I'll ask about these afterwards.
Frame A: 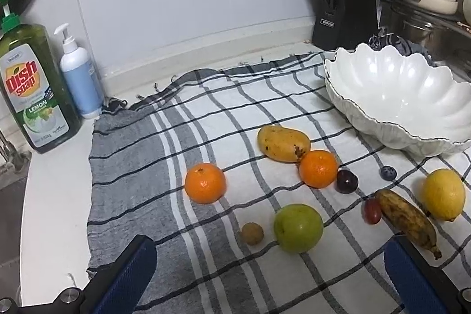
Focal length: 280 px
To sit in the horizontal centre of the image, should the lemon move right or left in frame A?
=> left
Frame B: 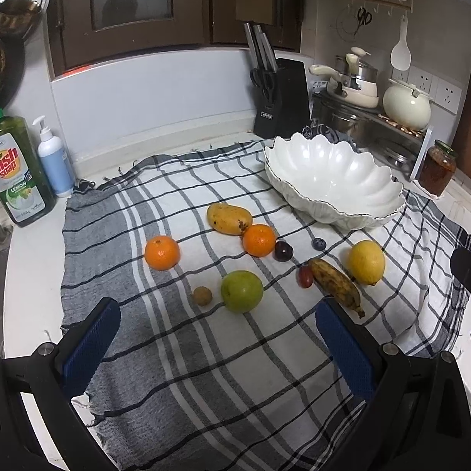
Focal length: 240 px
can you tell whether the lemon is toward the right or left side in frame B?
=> right
